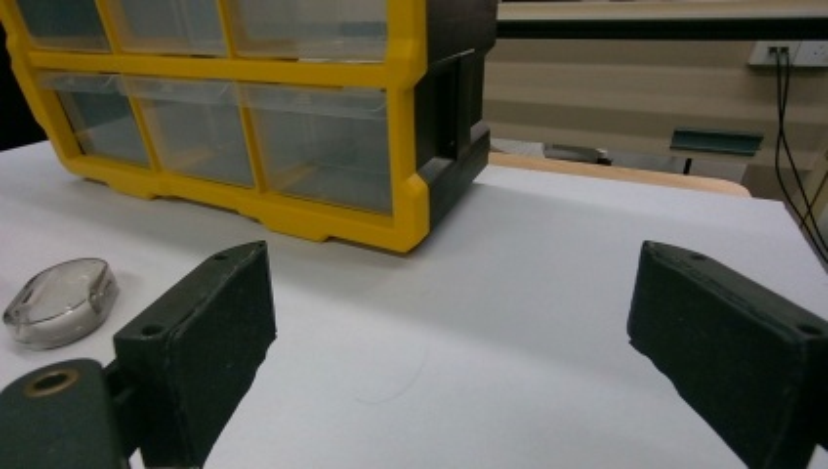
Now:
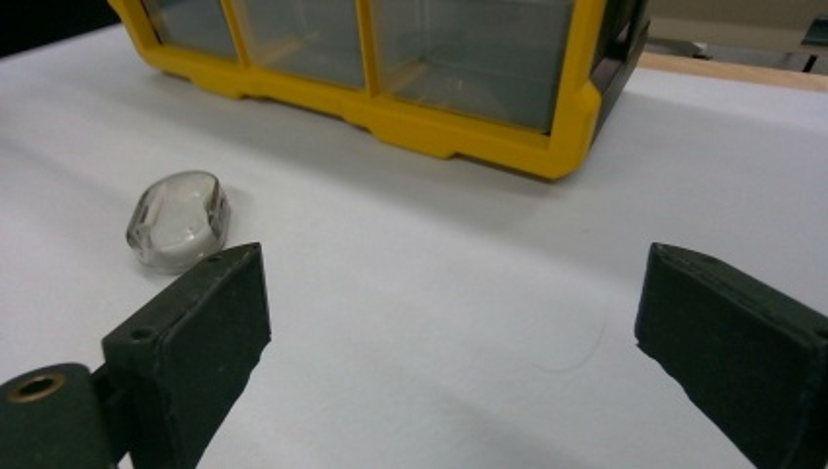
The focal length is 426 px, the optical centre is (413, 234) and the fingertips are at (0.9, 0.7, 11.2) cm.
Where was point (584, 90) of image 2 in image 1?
[411, 180]
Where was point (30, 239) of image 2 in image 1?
out of view
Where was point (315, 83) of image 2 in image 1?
[216, 183]
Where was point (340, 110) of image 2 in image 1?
[235, 205]
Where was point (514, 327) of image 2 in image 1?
[347, 371]
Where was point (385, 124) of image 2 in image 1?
[271, 214]
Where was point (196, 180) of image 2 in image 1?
[86, 265]
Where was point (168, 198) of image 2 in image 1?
[55, 281]
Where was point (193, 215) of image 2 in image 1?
[76, 294]
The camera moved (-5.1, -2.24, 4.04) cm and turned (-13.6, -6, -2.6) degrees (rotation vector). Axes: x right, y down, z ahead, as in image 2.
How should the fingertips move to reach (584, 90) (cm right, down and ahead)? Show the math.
Same point in image 1: (411, 180)
Lens distortion: small
Corrected for the turn = (411, 180) rotated by (13.6, 6, 2.6) degrees = (462, 72)
Shift in x = 462 - 584 = -122 px
Pixels from centre = 462 - 413 = 49 px
Depth = (focal length * move right - pixels from centre * move ahead) / shift = (426 * (-5.1) - 49 * 4.04) / (-122) = (-2172.6 - 197.96) / (-122) = -2370.56 / (-122) = 19.4 cm
Right of the camera = (x - centre x) * depth / focal length = (584 - 413) * 19.4 / 426 = 7.8 cm
Down from the camera = (y - centre y) * depth / focal length = (90 - 234) * 19.4 / 426 = -6.6 cm
From the fingertips = (right, down, depth) - fingertips = (7.8, -6.6, 19.4) - (0.9, 0.7, 11.2) = (6.9, -7.3, 8.2) cm
Is that point where the fingertips would close? no
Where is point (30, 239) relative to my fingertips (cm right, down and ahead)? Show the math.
Same point in image 1: out of view, so can't triangulate
Depth by eye: about 22.4 cm
Right of the camera: about -20.4 cm
Down from the camera: about 0.3 cm
From the fingertips = (right, down, depth) - fingertips = (-20.4, 0.3, 22.4) - (0.9, 0.7, 11.2) = (-21.3, -0.4, 11.2) cm
Is that point where the fingertips would close? no
